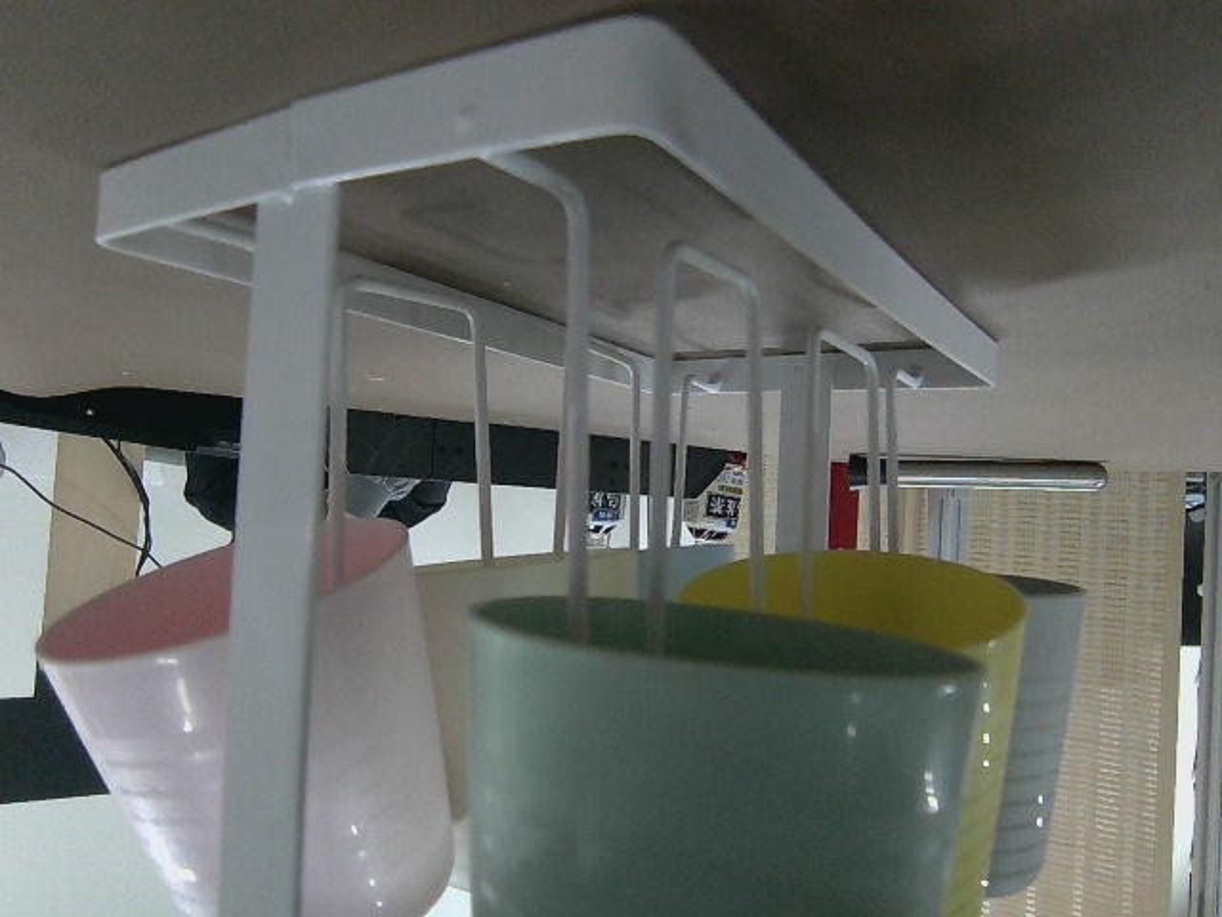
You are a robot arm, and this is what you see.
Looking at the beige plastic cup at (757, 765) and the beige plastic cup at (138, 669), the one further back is the beige plastic cup at (138, 669).
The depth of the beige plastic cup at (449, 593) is 22 centimetres.
